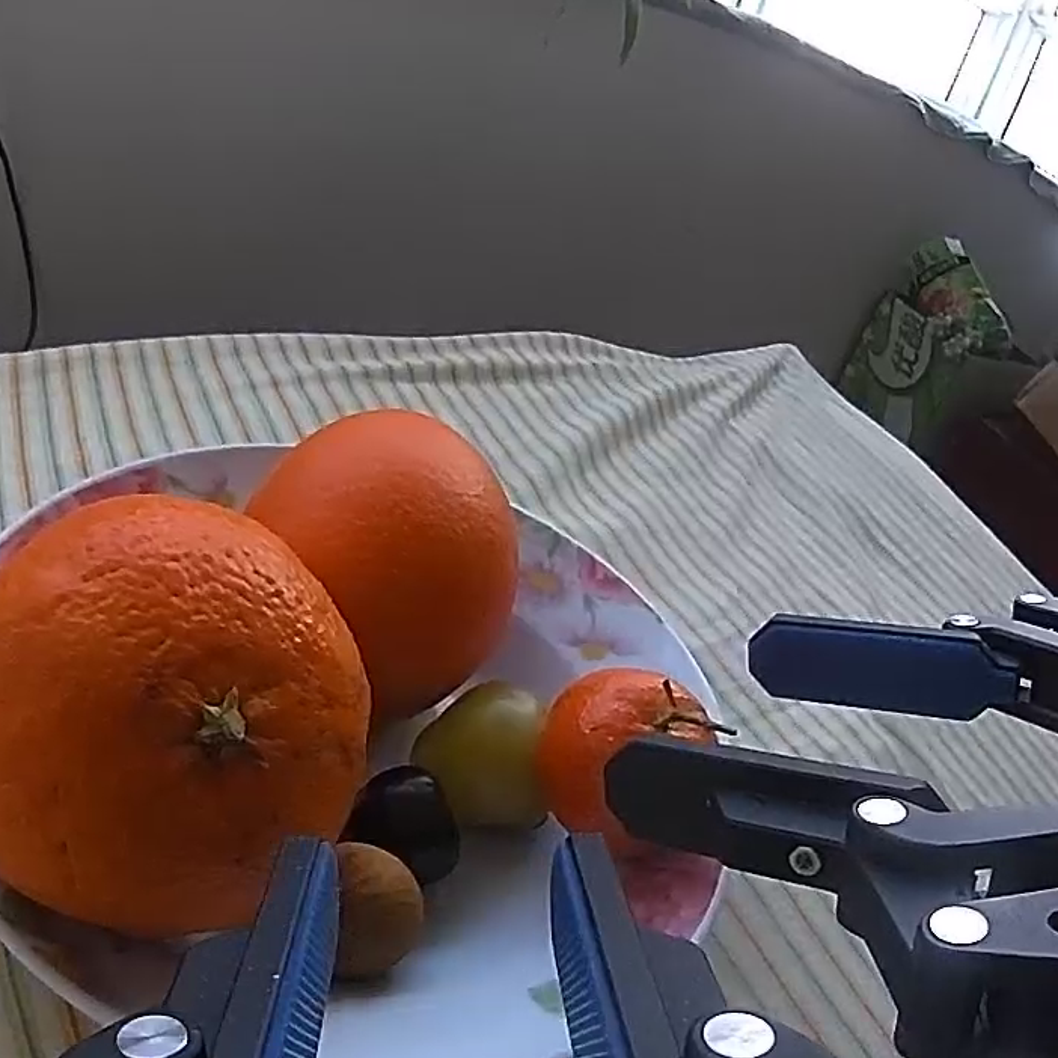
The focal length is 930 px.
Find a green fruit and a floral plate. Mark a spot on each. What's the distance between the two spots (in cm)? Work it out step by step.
Green fruit: at (483, 751), depth ≈ 18.9 cm
Floral plate: at (464, 1027), depth ≈ 14.7 cm
Offset in the image plane ≈ 4.2 cm
Depth offset = 18.9 - 14.7 = 4.2 cm
Total distance = √(offset in the image plane² + depth offset²) = √(4.2² + 4.2²) = 5.9 cm
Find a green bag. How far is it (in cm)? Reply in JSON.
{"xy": [932, 333], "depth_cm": 73.7}
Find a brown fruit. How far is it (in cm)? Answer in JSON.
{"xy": [382, 906], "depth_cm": 15.6}
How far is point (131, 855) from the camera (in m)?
0.120
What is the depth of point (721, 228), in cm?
65.5
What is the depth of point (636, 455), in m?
0.369
